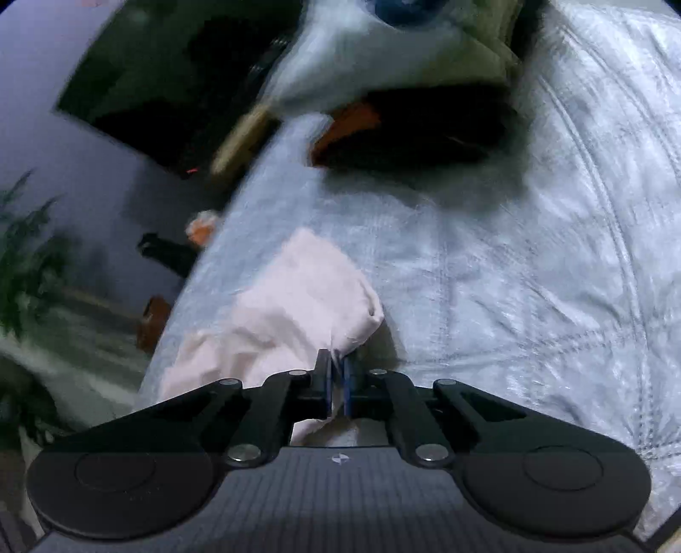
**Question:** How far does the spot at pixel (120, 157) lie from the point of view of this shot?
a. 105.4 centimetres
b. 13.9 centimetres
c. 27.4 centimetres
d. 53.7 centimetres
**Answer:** a.

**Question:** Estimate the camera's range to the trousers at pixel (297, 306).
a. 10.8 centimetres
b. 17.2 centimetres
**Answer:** b.

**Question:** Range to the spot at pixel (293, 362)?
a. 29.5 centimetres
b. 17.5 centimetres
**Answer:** b.

